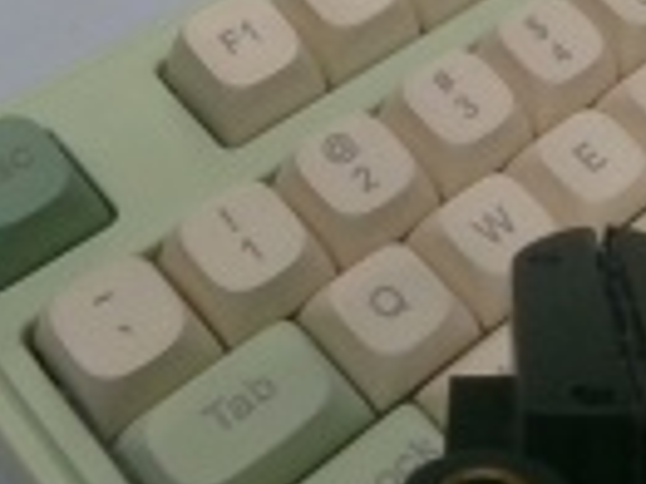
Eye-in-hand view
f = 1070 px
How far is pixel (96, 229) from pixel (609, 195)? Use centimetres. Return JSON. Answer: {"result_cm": 7.2}
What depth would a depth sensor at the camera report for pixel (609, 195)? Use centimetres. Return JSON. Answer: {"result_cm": 14.9}
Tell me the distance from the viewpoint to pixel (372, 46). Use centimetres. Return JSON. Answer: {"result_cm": 16.6}
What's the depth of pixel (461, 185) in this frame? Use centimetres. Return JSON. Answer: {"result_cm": 15.4}
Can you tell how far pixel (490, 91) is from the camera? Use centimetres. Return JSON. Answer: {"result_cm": 15.6}
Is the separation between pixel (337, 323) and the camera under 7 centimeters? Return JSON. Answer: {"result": false}
